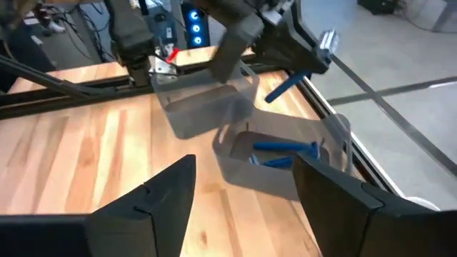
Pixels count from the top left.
(1) I'm aiming for the grey tray at <275, 160>: left or right from here?
Solution: right
(2) how far do the fingers have to go forward to get to the grey tray at <275, 160>
Solution: 27.1 cm
